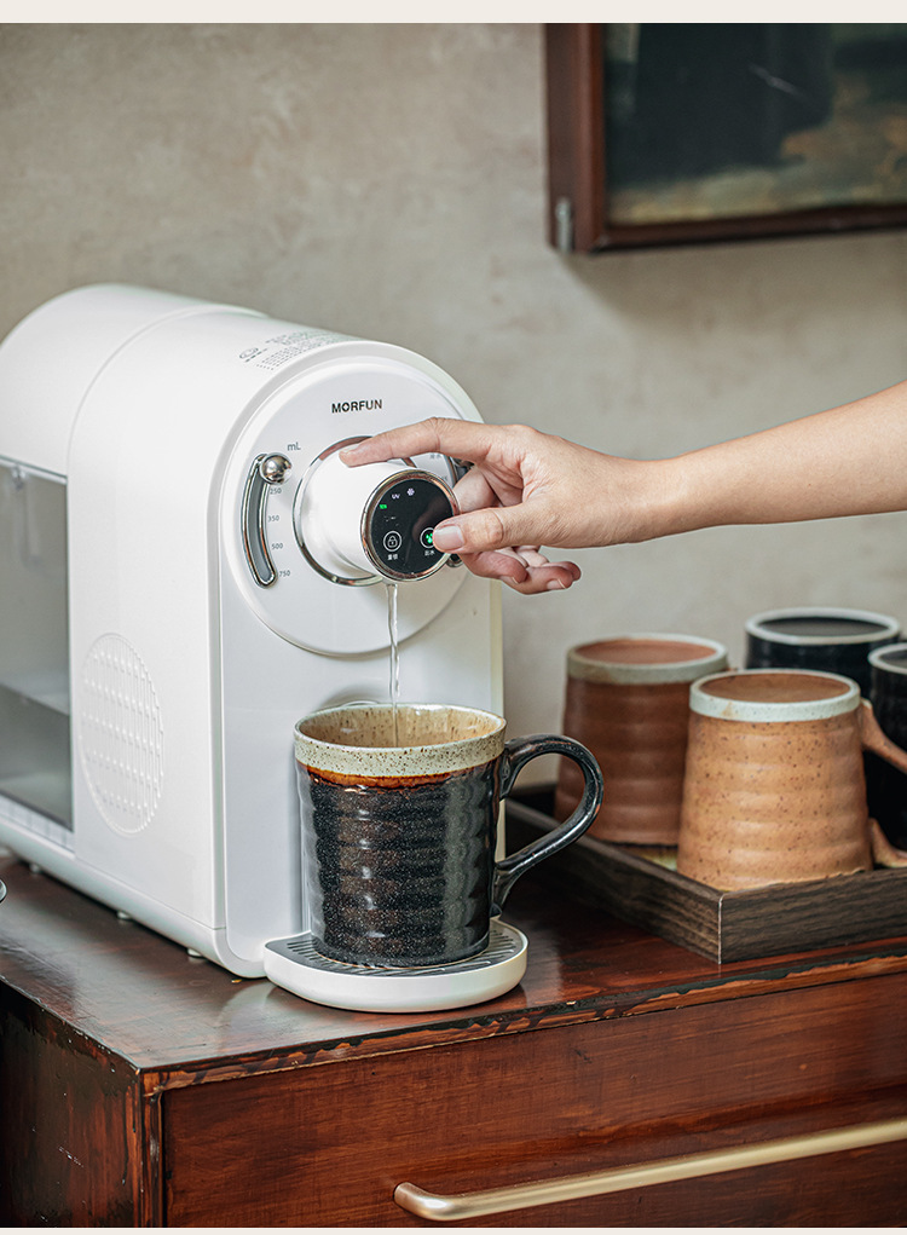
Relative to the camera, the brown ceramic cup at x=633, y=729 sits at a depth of 123.5 centimeters.
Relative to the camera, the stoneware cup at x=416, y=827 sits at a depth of 103.9 centimeters.
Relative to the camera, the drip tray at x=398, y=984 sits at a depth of 104.9 centimeters.
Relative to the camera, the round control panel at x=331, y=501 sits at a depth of 106.5 centimeters.
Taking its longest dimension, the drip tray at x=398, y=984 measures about 10.7 centimeters.
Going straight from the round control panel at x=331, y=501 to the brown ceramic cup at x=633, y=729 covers 24.5 centimeters.
